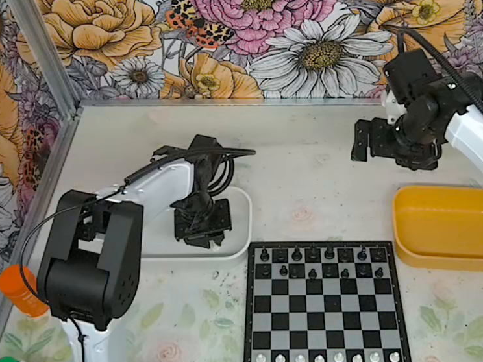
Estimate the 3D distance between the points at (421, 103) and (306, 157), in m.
0.543
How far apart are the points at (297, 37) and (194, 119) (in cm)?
32.5
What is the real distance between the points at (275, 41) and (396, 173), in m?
0.412
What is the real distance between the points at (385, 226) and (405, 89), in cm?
40.6
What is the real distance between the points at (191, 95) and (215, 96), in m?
0.062
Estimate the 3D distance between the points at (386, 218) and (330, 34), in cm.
43.5
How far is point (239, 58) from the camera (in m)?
1.188
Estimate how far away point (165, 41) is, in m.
1.150
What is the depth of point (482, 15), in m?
1.105
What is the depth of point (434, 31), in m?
1.131
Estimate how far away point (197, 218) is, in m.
0.841
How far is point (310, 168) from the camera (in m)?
1.120
